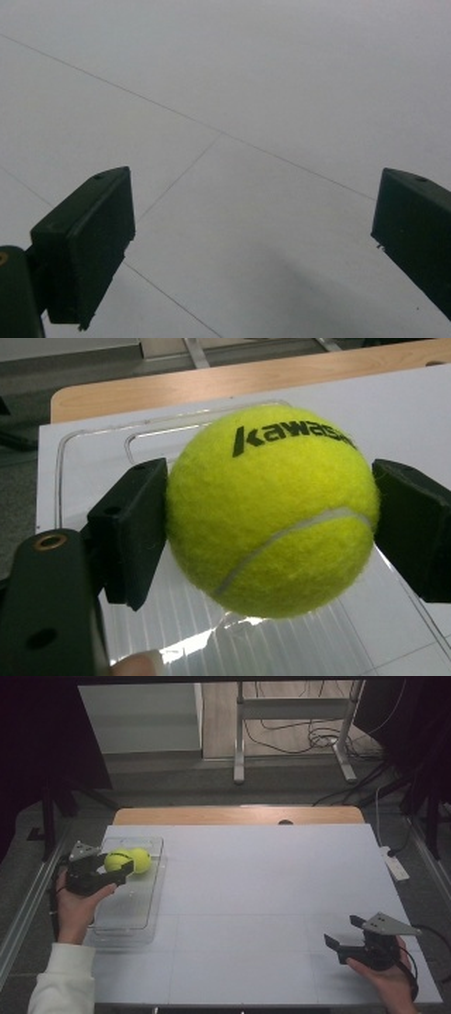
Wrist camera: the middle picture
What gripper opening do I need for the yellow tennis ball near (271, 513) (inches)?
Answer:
2.2 in
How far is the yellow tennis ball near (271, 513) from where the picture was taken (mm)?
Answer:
66 mm
